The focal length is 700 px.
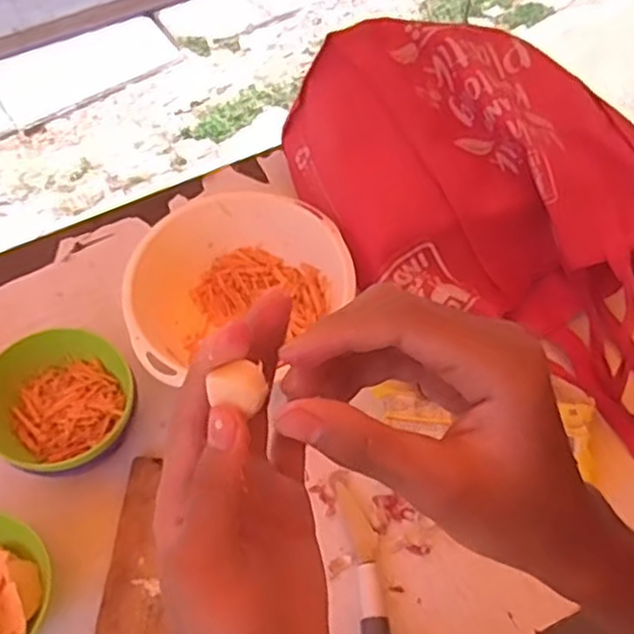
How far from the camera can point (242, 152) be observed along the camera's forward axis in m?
2.045

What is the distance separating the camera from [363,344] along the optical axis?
24.0 centimetres

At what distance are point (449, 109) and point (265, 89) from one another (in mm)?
1583

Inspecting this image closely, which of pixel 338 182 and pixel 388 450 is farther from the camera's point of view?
pixel 338 182

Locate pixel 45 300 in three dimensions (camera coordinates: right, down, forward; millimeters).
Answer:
(-332, -18, 885)

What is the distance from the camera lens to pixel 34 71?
2.518m

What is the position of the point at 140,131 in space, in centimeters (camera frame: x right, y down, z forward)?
(-55.7, -58.3, 232.1)

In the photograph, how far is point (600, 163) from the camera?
0.795m

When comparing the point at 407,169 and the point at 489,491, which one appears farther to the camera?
the point at 407,169

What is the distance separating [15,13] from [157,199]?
1.380 feet

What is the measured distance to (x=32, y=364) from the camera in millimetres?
774

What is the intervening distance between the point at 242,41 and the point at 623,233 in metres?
2.073

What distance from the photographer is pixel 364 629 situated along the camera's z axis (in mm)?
664

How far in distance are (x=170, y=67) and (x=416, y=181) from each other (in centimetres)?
194.7

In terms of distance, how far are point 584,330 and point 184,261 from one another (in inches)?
18.99

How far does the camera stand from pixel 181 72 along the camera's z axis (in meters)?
2.486

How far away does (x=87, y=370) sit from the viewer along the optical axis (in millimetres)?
773

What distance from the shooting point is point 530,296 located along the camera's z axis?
83.5cm

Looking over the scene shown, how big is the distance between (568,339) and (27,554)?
63.6cm

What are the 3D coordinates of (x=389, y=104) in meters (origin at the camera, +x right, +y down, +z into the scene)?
(0.081, -0.232, 0.791)

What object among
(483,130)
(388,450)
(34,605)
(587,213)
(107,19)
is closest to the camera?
(388,450)

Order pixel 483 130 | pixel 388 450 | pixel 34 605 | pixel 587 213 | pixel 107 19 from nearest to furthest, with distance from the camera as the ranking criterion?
pixel 388 450
pixel 34 605
pixel 587 213
pixel 483 130
pixel 107 19

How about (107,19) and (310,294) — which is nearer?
(310,294)
